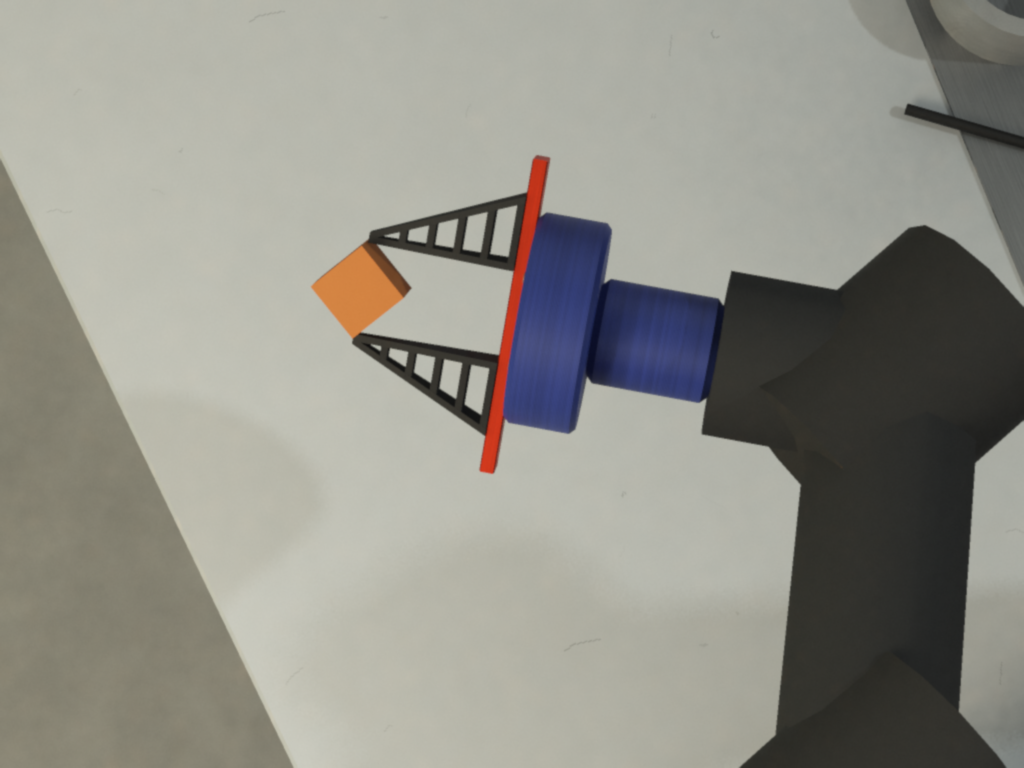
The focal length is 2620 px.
**Question:** Less than 22 inches between the lens and the point at [505, 217]? Answer yes or no.
**Answer:** No.

**Question:** Check: the point at [526, 212] nearer than 28 inches to camera? Answer yes or no.
**Answer:** No.

**Question:** Less than 64 inches from the camera: is that where the block located at [361, 288] is? Answer yes or no.
**Answer:** Yes.

**Question:** depth of the point at [598, 287]
I need it in inches.
**Answer:** 38.5 inches.

**Question:** Which is at a greater distance from the camera, the point at [432, 85] or the point at [839, 477]?
**Answer:** The point at [432, 85].

